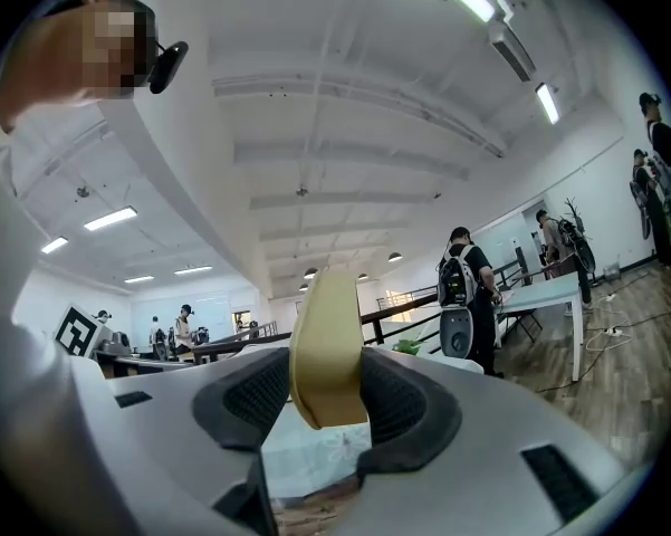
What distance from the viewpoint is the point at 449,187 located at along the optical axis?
4.37m

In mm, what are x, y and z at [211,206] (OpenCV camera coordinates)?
(-1319, -663, 1483)

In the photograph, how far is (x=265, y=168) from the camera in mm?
2632

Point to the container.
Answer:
[327,351]

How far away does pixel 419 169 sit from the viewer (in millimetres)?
3209

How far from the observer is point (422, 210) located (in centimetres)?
542.9

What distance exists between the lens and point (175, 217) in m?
2.91

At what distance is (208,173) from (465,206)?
19.093 ft

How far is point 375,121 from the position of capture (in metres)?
2.13

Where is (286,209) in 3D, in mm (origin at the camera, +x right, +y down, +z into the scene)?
(-1232, -1482, 4012)

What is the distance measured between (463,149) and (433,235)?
113.87 inches

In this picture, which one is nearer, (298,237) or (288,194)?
(288,194)

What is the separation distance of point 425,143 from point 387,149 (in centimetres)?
81.9

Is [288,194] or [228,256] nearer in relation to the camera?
[228,256]

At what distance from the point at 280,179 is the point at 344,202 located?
5.582ft

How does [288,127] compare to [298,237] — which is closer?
[288,127]

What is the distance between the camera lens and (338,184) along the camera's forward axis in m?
3.63

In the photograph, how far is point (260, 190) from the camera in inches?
124.99
